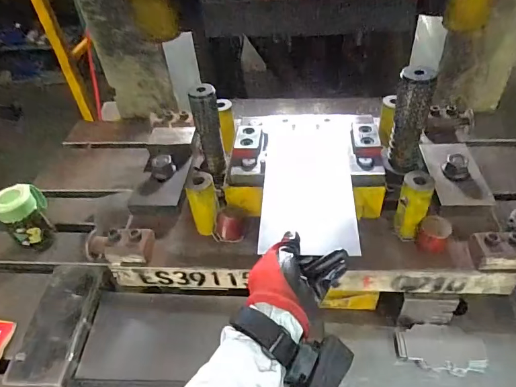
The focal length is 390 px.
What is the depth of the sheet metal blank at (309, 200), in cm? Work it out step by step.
Edges: (309, 130), (309, 255)
Real span ≈ 17.7 cm
Span in the image = 255 - 130 = 125 px
Depth = focal length · real span / span in the image = 390 · 17.7 / 125 = 55.2 cm
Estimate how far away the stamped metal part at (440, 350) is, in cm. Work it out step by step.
Edges: (394, 339), (487, 357)
Real span ≈ 13.8 cm
Span in the image = √((487 - 394)² + (357 - 339)²) = 95 px
Depth = focal length · real span / span in the image = 390 · 13.8 / 95 = 56.7 cm
